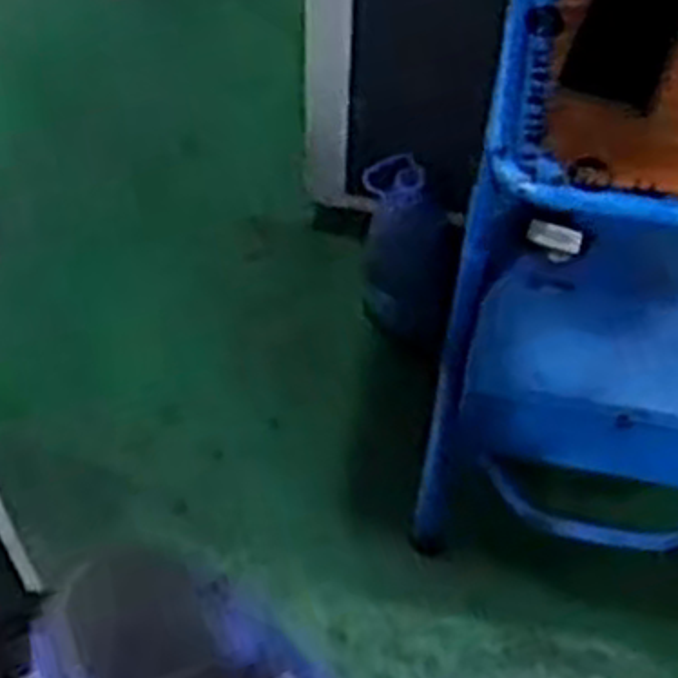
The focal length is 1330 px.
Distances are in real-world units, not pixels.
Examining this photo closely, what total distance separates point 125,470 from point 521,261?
0.483m

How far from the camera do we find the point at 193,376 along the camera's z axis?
1509 millimetres

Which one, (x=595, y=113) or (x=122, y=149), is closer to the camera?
(x=595, y=113)

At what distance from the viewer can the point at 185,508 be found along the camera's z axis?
4.784ft

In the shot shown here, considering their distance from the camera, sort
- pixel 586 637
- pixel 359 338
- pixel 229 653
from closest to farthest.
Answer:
pixel 229 653 < pixel 586 637 < pixel 359 338

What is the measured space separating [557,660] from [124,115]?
0.877 m

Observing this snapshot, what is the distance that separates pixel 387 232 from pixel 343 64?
0.647 ft

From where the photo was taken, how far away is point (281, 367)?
1557 mm

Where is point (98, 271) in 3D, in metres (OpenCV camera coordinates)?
(-0.276, -0.079, 1.530)

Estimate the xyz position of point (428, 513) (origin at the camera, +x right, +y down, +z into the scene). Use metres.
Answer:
(0.097, 0.189, 1.468)

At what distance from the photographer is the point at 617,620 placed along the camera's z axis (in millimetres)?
1458

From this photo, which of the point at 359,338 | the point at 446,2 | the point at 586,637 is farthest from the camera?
the point at 359,338

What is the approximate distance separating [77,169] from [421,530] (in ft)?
2.171

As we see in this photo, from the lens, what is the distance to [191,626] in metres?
0.473

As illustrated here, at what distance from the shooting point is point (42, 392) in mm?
1475

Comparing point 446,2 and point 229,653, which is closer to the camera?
point 229,653

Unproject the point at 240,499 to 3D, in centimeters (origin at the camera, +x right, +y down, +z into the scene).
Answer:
(-10.8, 17.4, 147.4)

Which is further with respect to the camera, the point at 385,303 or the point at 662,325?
the point at 385,303

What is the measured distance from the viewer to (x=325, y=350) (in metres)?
1.595

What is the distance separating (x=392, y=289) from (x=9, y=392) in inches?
17.35

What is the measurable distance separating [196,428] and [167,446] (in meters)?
0.040

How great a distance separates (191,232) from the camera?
1.733 meters

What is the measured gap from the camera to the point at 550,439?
55.43 inches
